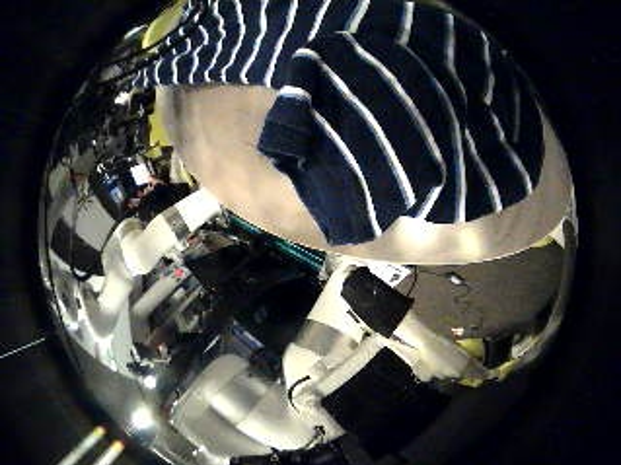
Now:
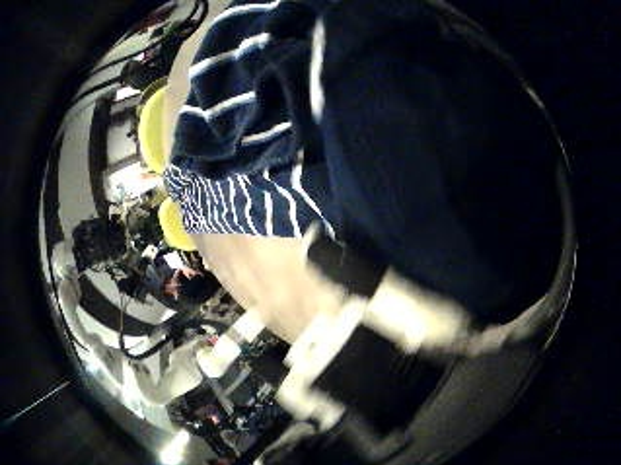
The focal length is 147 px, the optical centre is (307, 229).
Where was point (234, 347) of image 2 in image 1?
[169, 231]
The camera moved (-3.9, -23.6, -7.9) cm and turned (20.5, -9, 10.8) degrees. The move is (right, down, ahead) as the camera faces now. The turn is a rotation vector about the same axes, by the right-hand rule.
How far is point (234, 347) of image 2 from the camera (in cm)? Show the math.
Match in image 1: (169, 231)
Lens distortion: too large to triangulate
Estimated depth ≈ 39.2 cm
